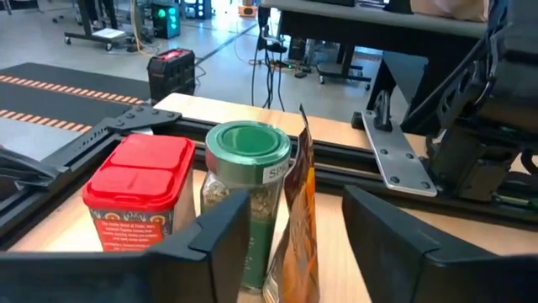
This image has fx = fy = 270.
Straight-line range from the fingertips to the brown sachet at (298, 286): 2 inches.
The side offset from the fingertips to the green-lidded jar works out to 1 inch left.
